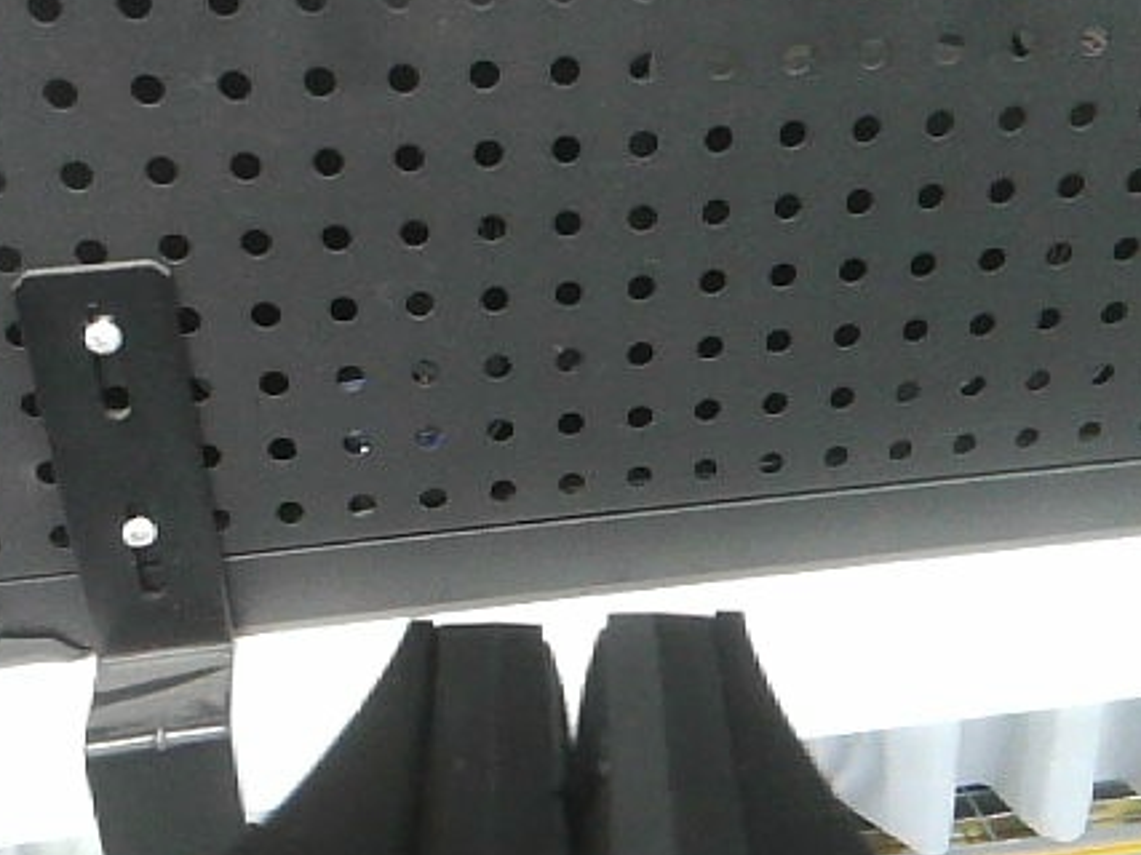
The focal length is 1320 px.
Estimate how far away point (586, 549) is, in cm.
31.2
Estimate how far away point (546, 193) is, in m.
0.273
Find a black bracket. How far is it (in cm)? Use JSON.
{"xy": [129, 455], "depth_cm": 27.9}
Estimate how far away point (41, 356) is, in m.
0.268
